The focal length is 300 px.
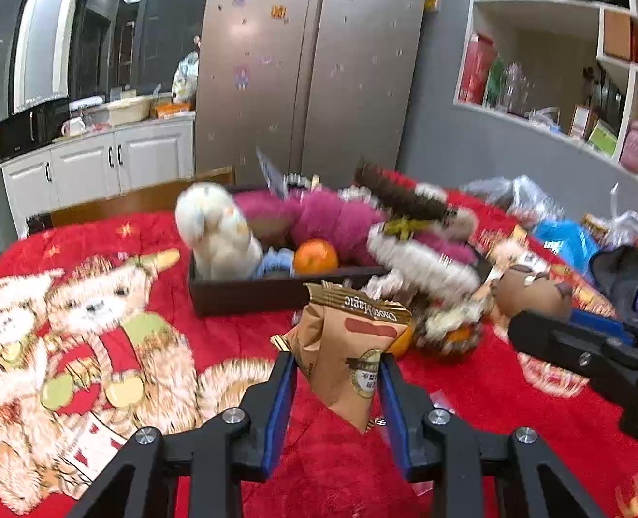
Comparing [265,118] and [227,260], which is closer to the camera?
[227,260]

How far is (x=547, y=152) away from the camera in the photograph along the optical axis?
0.658 m

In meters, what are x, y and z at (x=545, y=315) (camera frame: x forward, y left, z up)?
(0.092, -0.091, -0.021)

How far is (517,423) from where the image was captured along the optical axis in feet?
0.548

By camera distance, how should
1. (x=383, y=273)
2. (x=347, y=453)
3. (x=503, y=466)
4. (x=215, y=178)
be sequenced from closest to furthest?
(x=503, y=466) < (x=347, y=453) < (x=383, y=273) < (x=215, y=178)

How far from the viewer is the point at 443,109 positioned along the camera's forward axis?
3.459ft

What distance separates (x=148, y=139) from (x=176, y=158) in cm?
19.6

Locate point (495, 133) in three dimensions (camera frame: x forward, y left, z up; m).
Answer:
(0.839, -0.607, 0.456)

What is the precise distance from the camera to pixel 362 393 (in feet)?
0.320

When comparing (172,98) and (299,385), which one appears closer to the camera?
(299,385)

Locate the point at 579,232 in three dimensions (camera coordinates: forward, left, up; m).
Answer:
(0.367, -0.451, 0.057)

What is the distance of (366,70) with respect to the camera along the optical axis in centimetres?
104.9

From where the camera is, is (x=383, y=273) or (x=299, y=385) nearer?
(x=299, y=385)

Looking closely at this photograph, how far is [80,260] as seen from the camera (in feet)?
0.925

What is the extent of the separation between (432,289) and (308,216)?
0.141 meters

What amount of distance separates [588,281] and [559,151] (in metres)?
0.523

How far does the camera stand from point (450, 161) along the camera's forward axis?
1.078 meters

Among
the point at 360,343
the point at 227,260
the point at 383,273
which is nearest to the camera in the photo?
the point at 360,343

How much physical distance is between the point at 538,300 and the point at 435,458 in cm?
8.4

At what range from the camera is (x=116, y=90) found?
53.61 inches

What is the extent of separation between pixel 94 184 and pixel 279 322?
5.453 feet

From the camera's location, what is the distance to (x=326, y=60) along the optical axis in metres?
0.989

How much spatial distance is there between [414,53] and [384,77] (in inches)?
7.79
